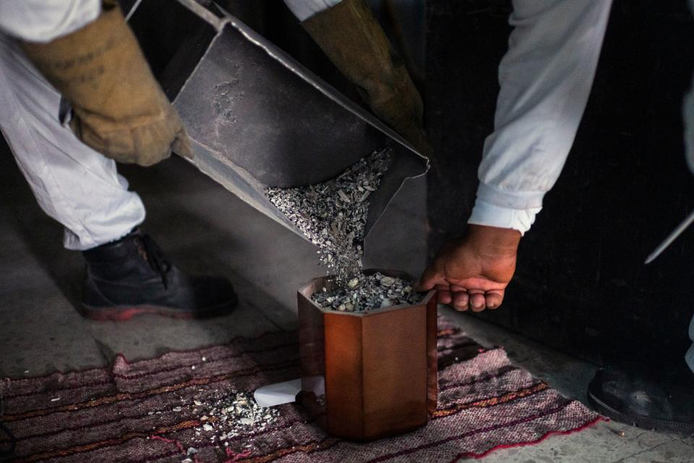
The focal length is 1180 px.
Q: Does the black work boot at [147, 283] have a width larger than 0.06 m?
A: yes
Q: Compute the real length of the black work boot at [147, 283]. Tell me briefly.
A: Best guess, 0.27 m.
